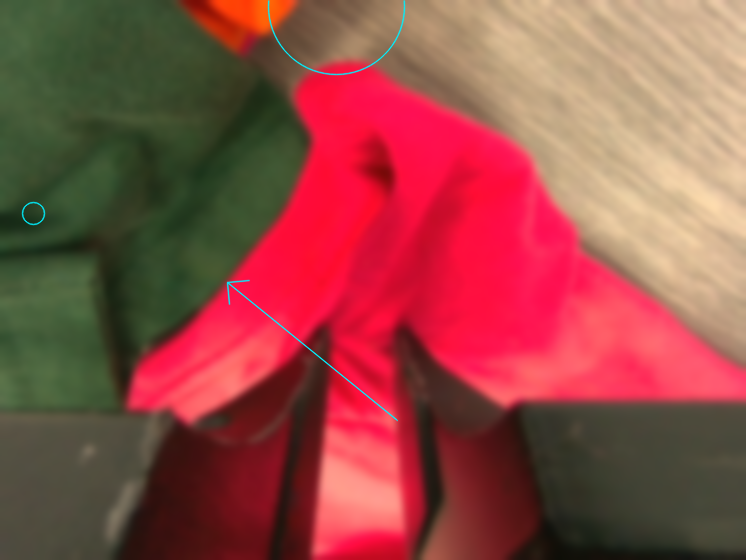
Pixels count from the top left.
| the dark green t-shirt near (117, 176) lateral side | Left |
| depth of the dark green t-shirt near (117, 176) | 100 mm |
